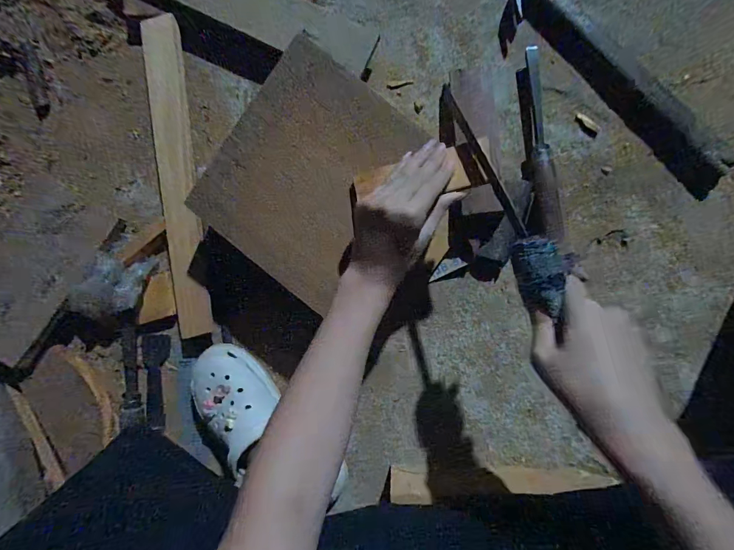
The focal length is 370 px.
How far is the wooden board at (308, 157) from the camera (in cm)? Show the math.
Opposite edges: (367, 84), (248, 258)
True size ≈ 22.5 cm
Size in pixels = sqrt((367 - 248)^2 + (258 - 84)^2) = 211 px
Distance = focal length * true size / size in pixels = 370 * 22.5 / 211 = 39.5 cm
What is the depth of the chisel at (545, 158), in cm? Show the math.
Opposite edges: (528, 46), (557, 244)
True size ≈ 24.7 cm
Size in pixels = sqrt((557 - 528)^2 + (244 - 46)^2) = 200 px
Distance = focal length * true size / size in pixels = 370 * 24.7 / 200 = 45.7 cm
